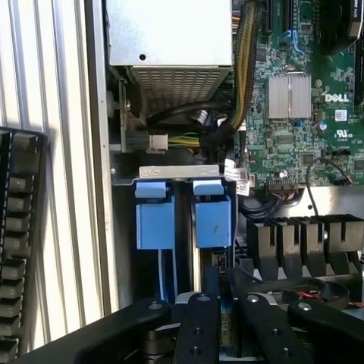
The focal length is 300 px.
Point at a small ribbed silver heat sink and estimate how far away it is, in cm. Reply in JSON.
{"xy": [289, 95], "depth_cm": 30.0}
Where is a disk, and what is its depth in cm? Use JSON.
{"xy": [212, 218], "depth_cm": 17.1}
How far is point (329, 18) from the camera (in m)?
0.268
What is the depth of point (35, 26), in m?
0.299
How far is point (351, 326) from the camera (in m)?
0.089
